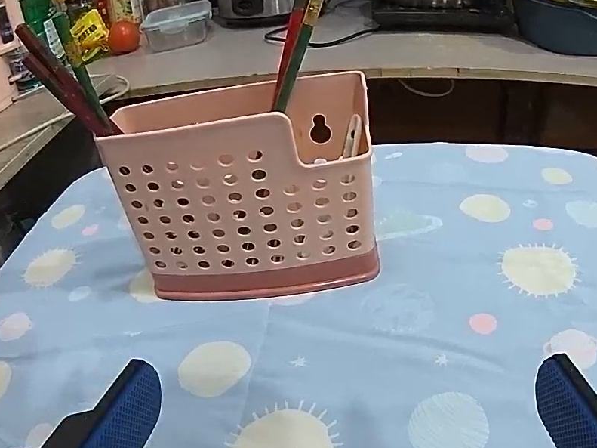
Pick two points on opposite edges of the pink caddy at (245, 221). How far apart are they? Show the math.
Physical span ≈ 16.2 cm
Opposite edges: (227, 87), (256, 297)
Span in pixels = √((256 − 227)² + (297 − 87)²) = 212 px
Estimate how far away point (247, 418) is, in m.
0.272
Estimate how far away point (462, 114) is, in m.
0.832
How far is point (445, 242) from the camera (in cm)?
39.1
